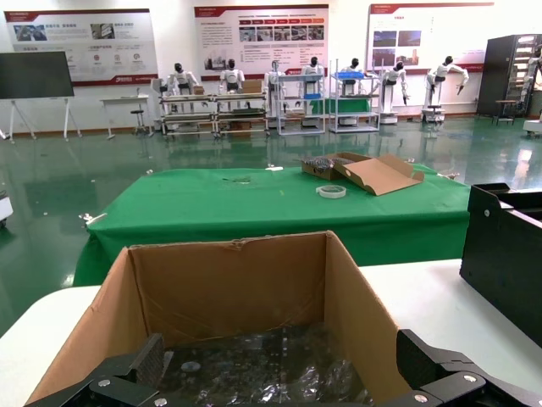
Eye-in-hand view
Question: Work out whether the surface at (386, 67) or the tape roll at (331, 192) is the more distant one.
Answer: The surface at (386, 67) is the more distant one.

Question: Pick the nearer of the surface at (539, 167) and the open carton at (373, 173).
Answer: The open carton at (373, 173) is in front.

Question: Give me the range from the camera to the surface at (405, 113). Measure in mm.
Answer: Its depth is about 7257 millimeters.

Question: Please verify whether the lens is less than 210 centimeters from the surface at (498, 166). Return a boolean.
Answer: False

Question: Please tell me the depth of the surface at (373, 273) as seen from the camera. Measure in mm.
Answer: I'd say 592 millimeters.

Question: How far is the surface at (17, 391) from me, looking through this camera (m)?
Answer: The camera is 0.382 meters from the surface at (17, 391).

